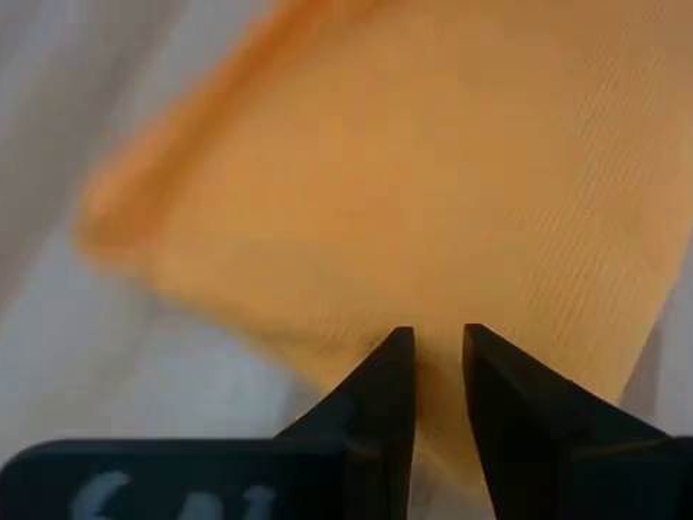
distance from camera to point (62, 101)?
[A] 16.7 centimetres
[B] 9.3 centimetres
[A]
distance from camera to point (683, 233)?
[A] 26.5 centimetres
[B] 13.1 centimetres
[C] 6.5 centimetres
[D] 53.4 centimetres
[B]
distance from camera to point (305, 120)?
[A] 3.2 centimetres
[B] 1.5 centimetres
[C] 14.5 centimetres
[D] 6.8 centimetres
[C]
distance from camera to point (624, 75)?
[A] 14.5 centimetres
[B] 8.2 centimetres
[A]
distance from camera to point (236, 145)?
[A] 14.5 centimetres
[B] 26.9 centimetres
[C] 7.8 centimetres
[A]
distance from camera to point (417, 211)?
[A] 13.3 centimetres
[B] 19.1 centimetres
[A]
